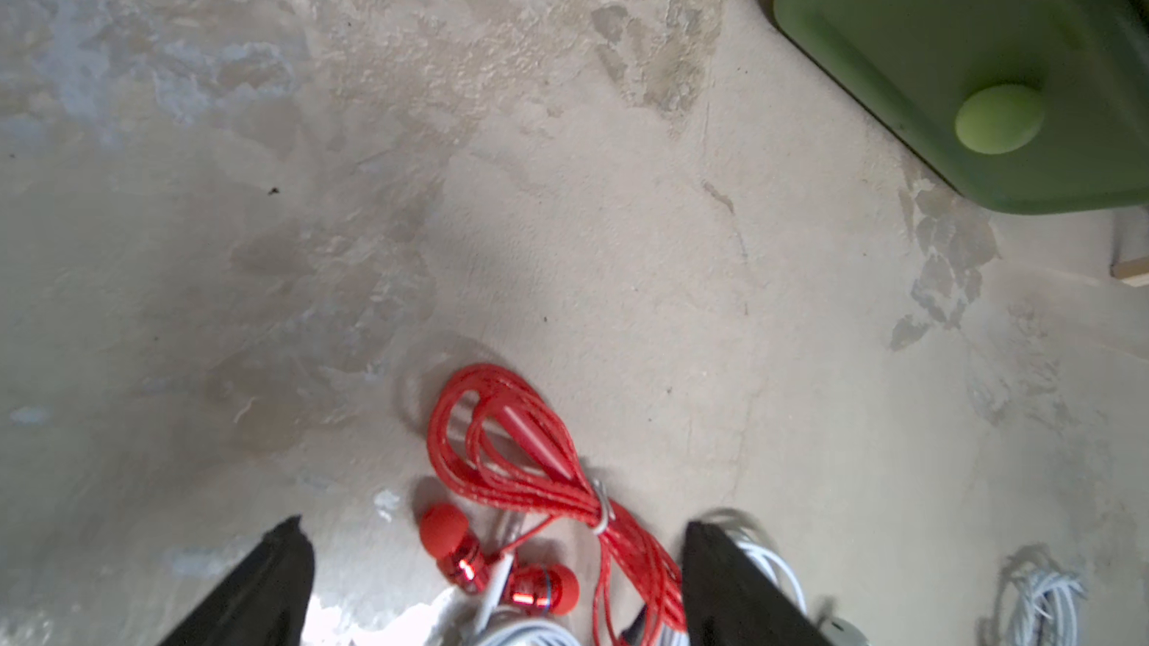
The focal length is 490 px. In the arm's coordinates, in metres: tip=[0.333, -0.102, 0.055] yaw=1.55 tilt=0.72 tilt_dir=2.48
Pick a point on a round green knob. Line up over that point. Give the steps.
Round green knob: pixel (1003, 113)
Spot straight below the gripper: (440, 492)
Offset right in the image: about 0.201 m
Offset up in the image: about 0.109 m
Image right, in the arm's axes = (cos(yaw), sin(yaw)) = (cos(1.55), sin(1.55)) = (0.021, 1.000)
Image up, in the arm's axes = (-sin(yaw), cos(yaw)) = (-1.000, 0.021)
Move = offset right * image right + offset up * image up = 0.201 * (0.021, 1.000) + 0.109 * (-1.000, 0.021) = (-0.105, 0.203) m
Target = tip + move = (0.333, -0.102) + (-0.105, 0.203) = (0.228, 0.101) m
Distance to move = sqrt((-0.105)^2 + 0.203^2) = 0.229 m
Lined up already (within 0.02 m)? 0.229 >= 0.02, so no
